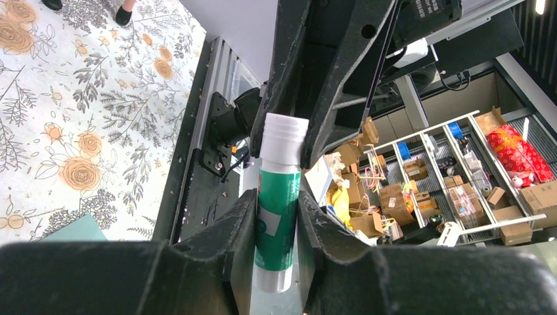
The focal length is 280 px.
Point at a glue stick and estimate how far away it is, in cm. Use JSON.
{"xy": [285, 129], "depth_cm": 12.1}
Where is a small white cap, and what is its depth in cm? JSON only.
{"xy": [273, 281], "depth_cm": 12.8}
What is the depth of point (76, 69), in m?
0.36
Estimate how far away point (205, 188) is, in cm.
48.9
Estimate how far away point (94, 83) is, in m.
0.38
